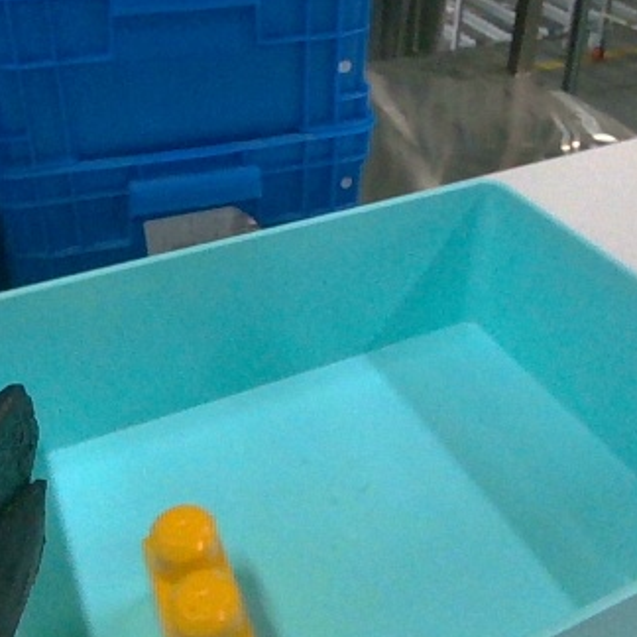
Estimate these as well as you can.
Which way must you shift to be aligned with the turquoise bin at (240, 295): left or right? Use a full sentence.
Compared with the jaws, the turquoise bin at (240, 295) is off to the left.
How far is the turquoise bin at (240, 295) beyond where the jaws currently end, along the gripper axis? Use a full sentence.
Looking down the gripper's axis, the fingertips are behind the turquoise bin at (240, 295) by 26.7 cm.
